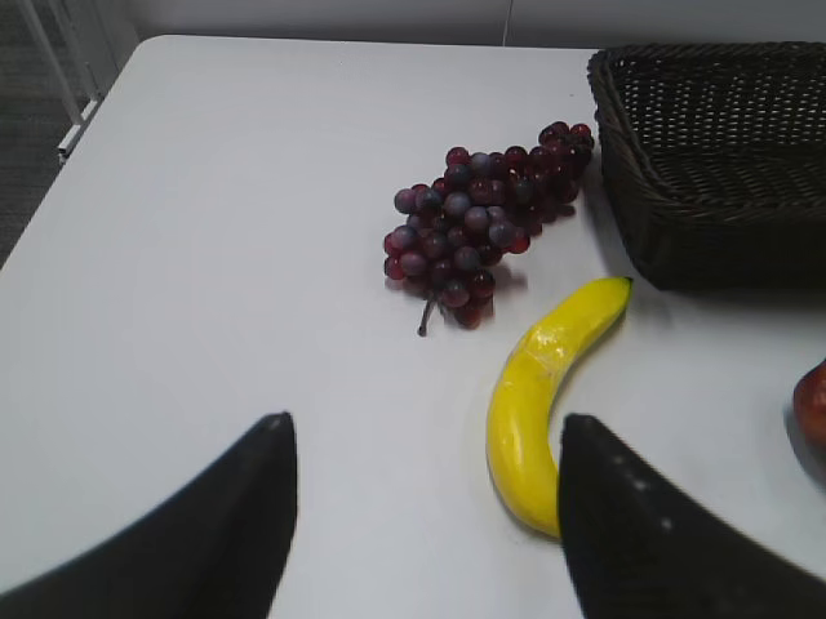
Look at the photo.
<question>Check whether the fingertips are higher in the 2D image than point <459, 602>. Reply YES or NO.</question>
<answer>YES</answer>
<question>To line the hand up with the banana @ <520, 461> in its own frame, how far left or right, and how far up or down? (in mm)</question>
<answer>right 53 mm; down 132 mm</answer>
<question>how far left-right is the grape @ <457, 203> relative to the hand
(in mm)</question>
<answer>right 24 mm</answer>
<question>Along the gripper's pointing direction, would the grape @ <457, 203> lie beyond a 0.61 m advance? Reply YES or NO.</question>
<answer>NO</answer>
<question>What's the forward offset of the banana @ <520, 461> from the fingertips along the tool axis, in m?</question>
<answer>0.187 m</answer>
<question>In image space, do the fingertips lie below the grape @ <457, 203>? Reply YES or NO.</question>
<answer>YES</answer>
